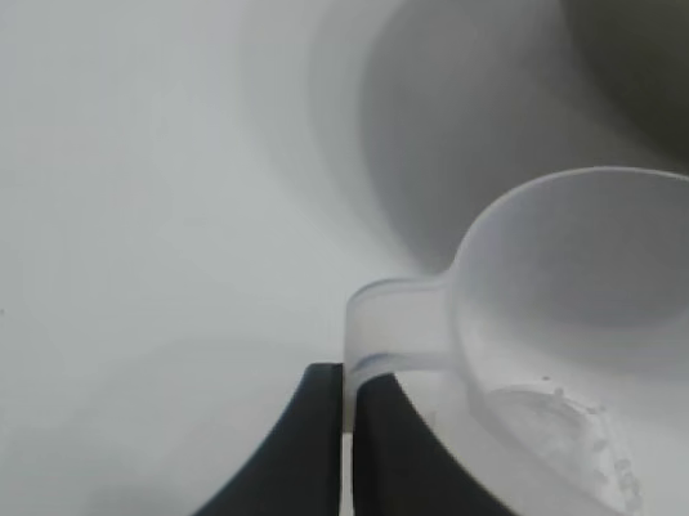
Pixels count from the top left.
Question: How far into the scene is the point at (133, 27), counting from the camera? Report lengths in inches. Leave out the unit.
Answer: 11.6

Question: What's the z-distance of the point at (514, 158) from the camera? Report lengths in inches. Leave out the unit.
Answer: 10.3

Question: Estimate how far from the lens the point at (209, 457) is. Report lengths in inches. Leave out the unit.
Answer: 7.5

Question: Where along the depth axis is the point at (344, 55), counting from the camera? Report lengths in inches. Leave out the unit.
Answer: 11.5

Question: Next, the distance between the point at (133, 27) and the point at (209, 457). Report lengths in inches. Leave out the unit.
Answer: 7.8

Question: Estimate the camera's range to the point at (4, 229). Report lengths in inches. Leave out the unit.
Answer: 9.1

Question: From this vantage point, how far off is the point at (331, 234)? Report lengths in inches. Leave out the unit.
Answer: 9.3

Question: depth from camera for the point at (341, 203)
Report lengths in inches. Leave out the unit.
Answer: 9.7

